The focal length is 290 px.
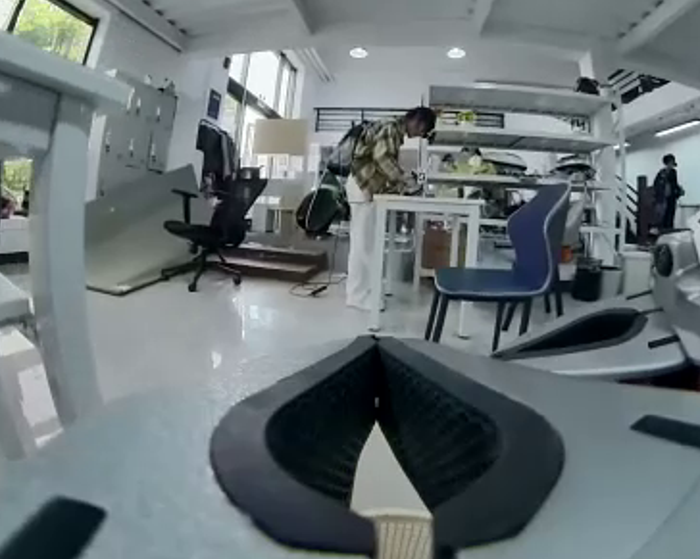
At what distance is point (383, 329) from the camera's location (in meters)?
1.726

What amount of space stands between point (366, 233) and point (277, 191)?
3.370 meters

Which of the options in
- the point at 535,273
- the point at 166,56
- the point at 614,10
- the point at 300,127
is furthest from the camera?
the point at 300,127

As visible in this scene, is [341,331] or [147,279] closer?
[341,331]

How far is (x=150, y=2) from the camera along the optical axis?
6.483ft

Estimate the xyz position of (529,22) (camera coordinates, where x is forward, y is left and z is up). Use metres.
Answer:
(1.989, -1.996, 2.694)

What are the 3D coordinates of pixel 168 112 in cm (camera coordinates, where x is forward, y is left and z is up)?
(267.7, 214.6, 176.5)

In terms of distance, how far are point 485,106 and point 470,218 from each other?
1933 mm

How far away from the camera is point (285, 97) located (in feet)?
17.414

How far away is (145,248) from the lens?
2303 millimetres

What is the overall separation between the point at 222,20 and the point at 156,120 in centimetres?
149.3

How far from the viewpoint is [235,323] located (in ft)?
5.511

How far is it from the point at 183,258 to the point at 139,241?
0.423 metres

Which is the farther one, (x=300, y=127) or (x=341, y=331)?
(x=300, y=127)

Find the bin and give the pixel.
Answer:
(399,542)

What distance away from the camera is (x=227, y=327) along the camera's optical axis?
1614 millimetres

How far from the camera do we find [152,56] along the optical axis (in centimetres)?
254.4

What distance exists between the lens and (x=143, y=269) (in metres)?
2.125
